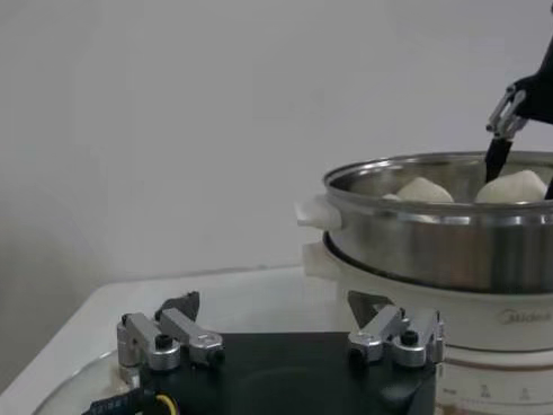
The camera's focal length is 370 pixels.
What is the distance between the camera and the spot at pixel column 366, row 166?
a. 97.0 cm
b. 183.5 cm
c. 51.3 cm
c
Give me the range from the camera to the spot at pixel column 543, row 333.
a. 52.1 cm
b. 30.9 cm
b
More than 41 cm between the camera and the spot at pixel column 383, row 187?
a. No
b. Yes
b
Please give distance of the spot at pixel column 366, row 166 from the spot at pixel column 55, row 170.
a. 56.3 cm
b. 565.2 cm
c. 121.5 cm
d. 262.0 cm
a
